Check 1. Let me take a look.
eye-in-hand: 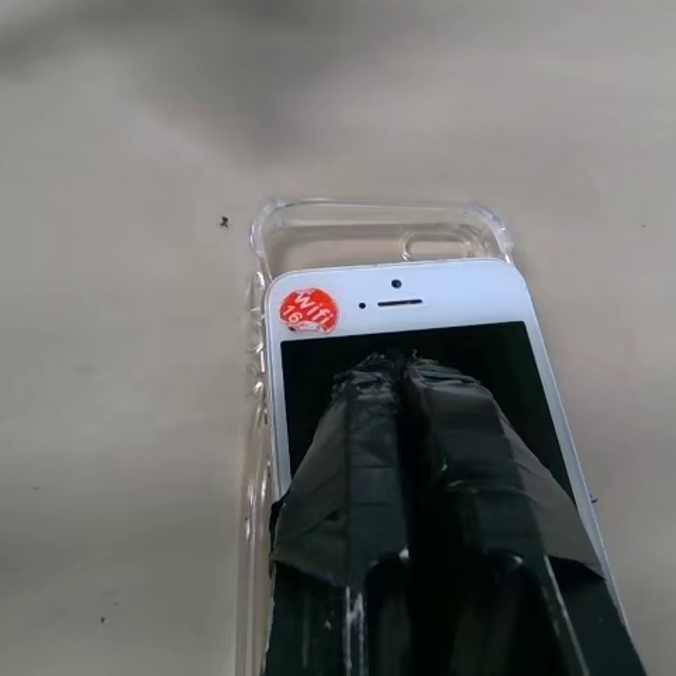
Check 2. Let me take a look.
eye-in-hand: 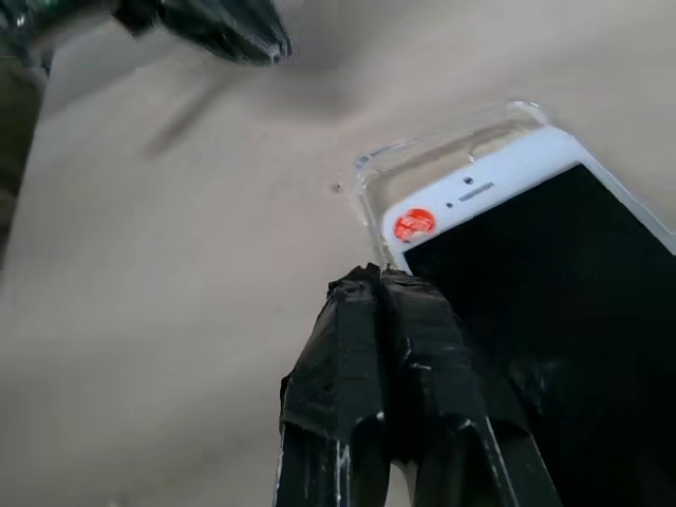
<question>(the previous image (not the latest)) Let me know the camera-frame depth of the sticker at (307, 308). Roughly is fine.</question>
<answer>Looks like 11 centimetres.</answer>
